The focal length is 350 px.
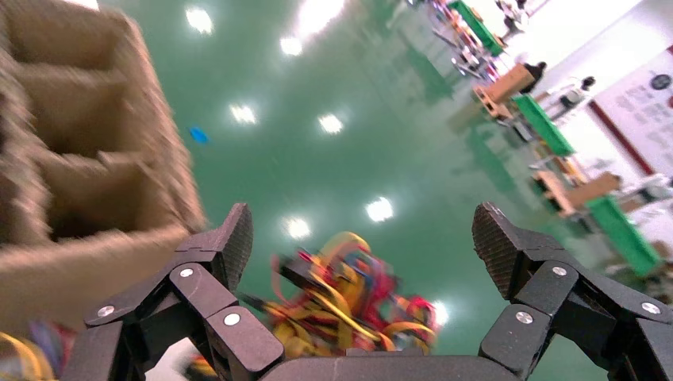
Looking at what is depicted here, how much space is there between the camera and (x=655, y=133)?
4896 millimetres

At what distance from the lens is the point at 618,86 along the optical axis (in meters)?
4.99

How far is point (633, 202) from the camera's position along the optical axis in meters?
4.53

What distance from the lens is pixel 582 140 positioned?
5.35m

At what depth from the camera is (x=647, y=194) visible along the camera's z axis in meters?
4.45

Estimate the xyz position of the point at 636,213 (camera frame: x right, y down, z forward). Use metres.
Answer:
(3.956, 0.250, 4.560)

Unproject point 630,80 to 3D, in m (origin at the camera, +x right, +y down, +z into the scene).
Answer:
(4.179, -1.630, 4.910)

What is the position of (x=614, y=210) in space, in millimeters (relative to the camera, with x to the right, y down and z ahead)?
(3541, 211, 4399)

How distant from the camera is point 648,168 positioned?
16.486ft

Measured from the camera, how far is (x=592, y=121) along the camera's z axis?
17.187 feet

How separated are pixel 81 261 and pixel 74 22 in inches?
10.85

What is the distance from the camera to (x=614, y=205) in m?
4.40

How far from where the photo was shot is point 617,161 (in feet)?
17.04
